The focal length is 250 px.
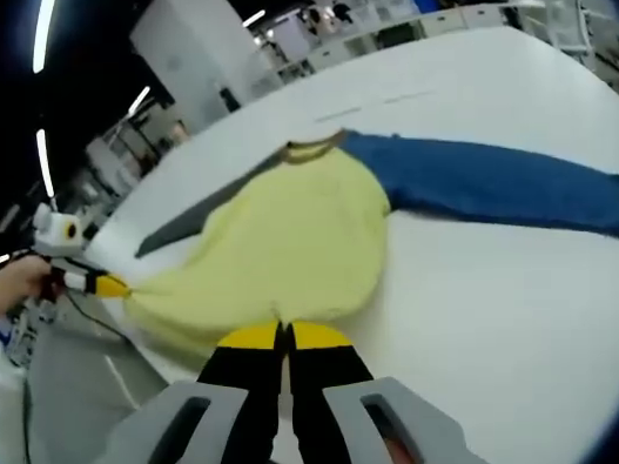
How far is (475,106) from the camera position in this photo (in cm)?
29.5

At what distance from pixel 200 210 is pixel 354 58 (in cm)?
228.1

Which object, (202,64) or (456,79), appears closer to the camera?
(456,79)

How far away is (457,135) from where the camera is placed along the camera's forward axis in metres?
0.28

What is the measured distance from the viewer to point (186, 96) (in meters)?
2.67

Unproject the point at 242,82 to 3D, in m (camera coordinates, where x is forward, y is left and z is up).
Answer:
(2.484, 0.760, 1.757)

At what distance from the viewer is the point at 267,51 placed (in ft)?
7.03

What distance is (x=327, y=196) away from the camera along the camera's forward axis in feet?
1.03

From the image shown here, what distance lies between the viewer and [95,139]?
385.3 centimetres

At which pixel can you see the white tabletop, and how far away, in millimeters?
(476, 307), 149 millimeters

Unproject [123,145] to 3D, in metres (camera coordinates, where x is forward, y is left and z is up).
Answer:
(4.413, 4.341, 1.995)

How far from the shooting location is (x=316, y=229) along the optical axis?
0.28 meters

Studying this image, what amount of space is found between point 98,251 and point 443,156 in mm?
1372

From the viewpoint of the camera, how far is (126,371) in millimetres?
268

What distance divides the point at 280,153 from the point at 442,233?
0.36 meters

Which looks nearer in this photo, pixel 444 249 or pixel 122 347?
pixel 444 249

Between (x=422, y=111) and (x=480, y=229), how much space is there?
26.8 cm
